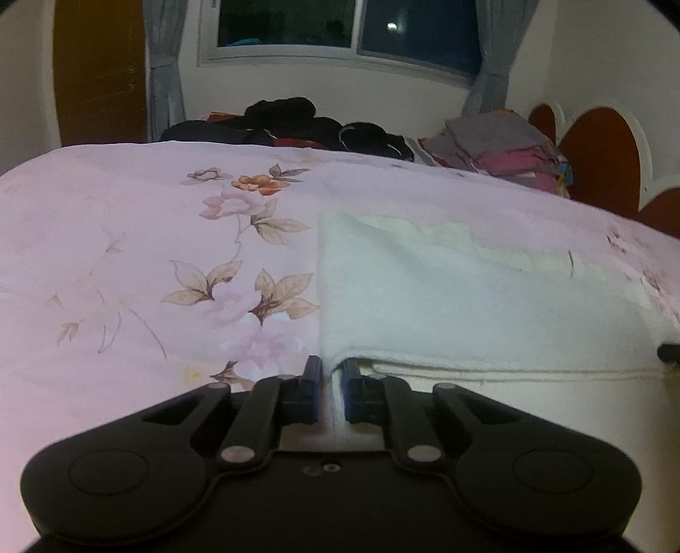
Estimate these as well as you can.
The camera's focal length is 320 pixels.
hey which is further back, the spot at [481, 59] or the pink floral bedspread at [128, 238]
The spot at [481, 59] is more distant.

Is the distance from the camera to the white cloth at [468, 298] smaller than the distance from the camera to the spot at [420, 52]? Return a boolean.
True

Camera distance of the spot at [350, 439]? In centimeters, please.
That's 13.7 cm.

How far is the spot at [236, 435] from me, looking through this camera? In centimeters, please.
It's about 6.9 cm away.

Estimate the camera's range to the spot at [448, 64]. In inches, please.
Approximately 60.1 in.

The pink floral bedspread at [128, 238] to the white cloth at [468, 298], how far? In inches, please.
Looks like 11.2 in.

